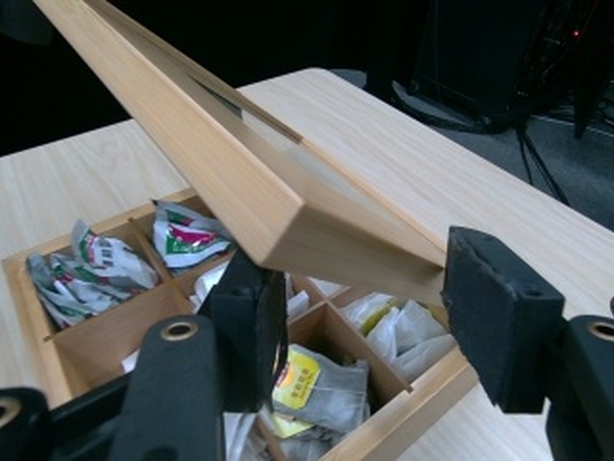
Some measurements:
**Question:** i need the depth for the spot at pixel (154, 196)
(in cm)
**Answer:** 43.8 centimetres

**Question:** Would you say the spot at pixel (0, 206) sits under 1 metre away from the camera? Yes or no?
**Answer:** Yes

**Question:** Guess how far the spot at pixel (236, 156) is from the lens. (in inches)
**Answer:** 2.6 inches

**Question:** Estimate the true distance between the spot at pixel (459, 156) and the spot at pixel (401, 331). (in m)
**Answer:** 0.325 metres

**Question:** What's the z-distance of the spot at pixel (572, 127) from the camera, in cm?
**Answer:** 178.6 centimetres

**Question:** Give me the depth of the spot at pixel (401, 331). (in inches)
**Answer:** 9.5 inches

